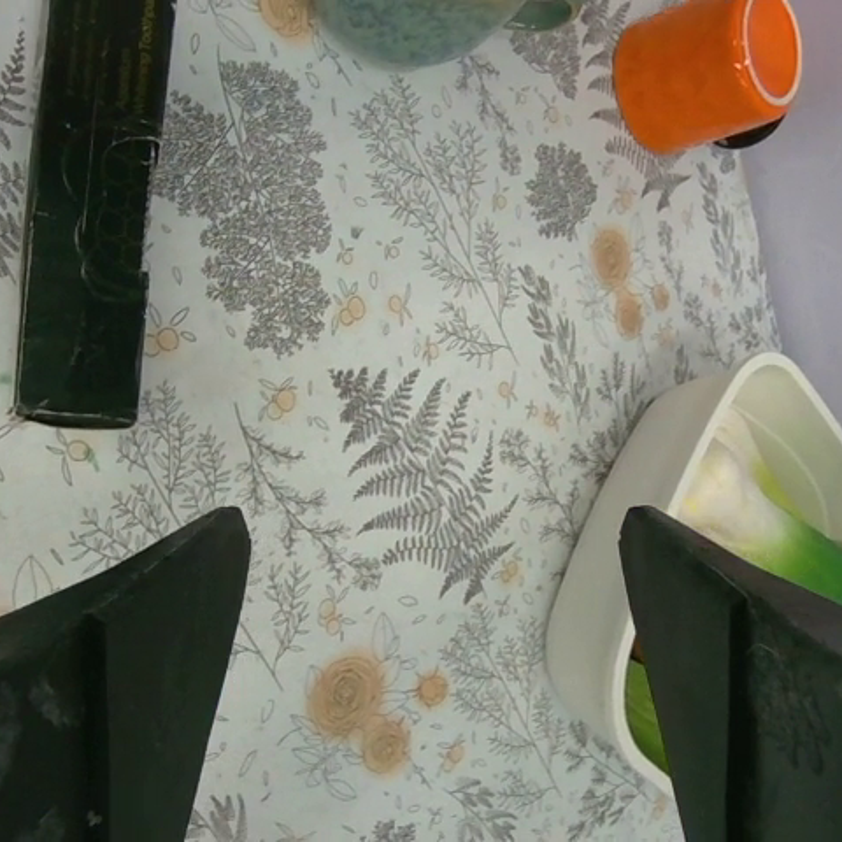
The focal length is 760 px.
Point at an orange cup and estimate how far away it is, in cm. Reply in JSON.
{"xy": [706, 71], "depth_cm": 44.6}
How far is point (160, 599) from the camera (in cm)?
10.4
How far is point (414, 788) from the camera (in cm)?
41.5
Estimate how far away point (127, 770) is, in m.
0.093
